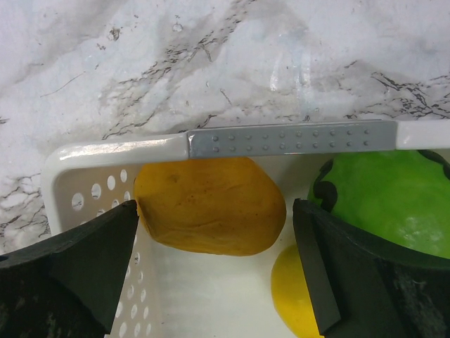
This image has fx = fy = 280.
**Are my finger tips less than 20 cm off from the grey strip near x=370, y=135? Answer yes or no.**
yes

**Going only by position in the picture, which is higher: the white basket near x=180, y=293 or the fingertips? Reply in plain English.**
In the picture, the fingertips appear higher than the white basket near x=180, y=293.

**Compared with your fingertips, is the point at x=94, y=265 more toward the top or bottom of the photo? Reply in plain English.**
The point at x=94, y=265 is nearer the bottom of the photo than the fingertips.

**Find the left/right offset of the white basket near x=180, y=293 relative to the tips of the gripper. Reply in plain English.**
Roughly 3.2 cm left for the white basket near x=180, y=293.

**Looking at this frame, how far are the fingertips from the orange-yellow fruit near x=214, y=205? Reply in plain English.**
Around 1.2 cm, I'd say.

